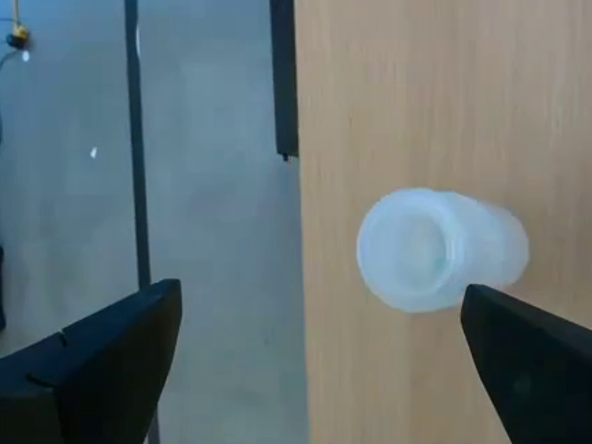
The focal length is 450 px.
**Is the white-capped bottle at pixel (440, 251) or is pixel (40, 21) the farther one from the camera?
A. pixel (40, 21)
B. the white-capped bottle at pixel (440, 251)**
A

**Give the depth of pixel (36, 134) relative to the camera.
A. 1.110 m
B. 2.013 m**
B

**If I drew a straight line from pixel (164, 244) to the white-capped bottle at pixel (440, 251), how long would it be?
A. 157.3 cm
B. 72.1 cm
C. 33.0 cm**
A

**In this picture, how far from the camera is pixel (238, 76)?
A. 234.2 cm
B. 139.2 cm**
B

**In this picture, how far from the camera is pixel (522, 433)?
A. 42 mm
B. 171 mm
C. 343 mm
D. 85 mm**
D

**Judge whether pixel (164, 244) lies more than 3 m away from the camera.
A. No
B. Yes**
A

